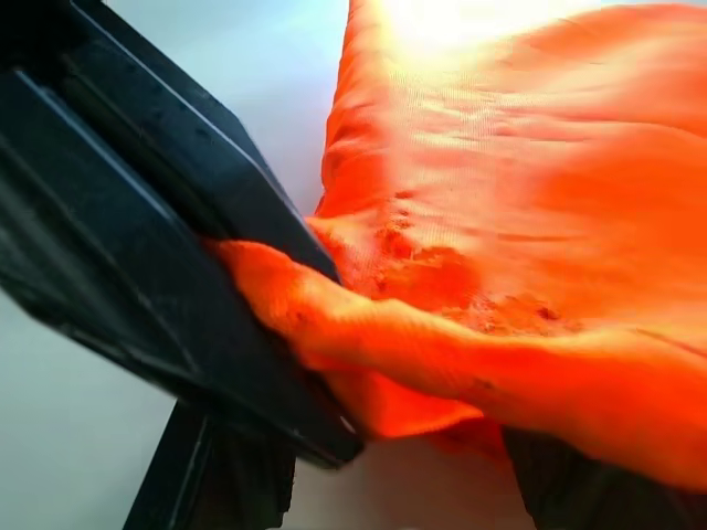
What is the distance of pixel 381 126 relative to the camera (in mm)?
107

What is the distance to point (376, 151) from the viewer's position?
0.326 ft

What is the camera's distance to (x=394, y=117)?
11.1 cm

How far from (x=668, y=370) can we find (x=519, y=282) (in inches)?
0.93

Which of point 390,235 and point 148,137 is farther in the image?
point 390,235

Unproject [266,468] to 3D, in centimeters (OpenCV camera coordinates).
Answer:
(-1.2, 3.1, 6.7)

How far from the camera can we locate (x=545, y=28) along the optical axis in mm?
157

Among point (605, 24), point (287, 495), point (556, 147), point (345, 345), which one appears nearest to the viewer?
point (345, 345)

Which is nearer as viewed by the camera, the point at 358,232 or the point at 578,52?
the point at 358,232

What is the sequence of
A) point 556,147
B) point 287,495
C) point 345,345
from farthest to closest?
point 556,147, point 287,495, point 345,345

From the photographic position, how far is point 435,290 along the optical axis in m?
0.07

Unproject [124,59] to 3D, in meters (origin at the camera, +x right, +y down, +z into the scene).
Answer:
(-0.030, -0.028, 0.058)

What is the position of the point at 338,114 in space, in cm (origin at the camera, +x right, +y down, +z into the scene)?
(-0.2, -4.1, 11.8)

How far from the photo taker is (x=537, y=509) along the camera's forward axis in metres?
0.07

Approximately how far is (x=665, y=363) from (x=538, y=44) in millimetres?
127

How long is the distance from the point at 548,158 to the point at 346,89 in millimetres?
57

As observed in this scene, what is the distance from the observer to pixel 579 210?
90 millimetres

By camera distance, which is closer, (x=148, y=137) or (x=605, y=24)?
(x=148, y=137)

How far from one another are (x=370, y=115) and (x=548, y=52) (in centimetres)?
7.9

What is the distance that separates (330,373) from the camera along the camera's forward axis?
56 millimetres

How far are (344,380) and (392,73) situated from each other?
9.9 cm

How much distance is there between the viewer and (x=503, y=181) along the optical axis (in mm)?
97
